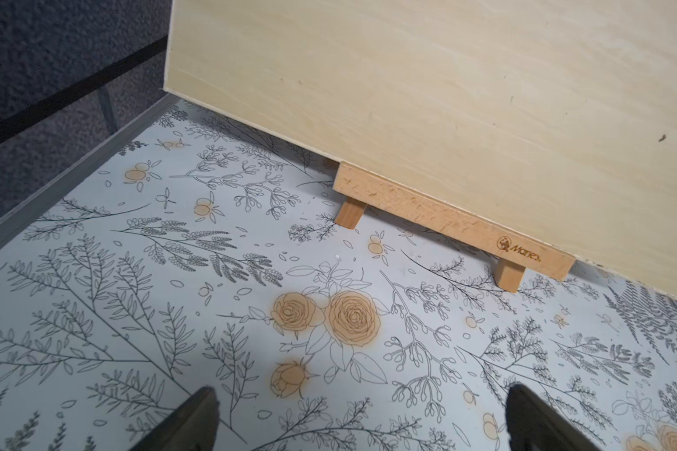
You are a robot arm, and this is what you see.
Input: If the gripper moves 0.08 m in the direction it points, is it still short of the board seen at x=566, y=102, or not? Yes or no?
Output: Yes
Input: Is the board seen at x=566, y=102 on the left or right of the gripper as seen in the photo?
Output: Right
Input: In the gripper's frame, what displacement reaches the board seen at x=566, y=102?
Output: 0.142 m right, 0.070 m up and 0.155 m forward
